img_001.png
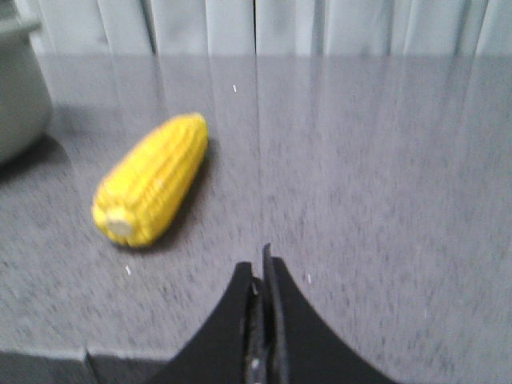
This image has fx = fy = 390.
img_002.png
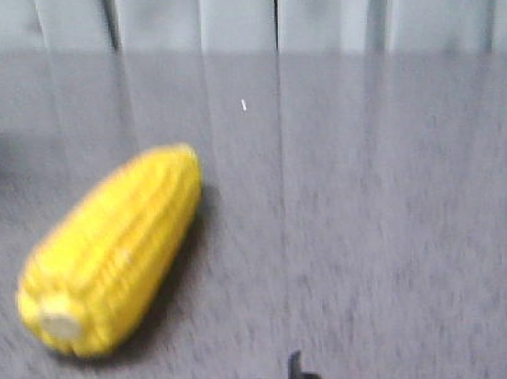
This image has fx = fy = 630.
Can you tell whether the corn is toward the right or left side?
Left

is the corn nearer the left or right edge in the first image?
Left

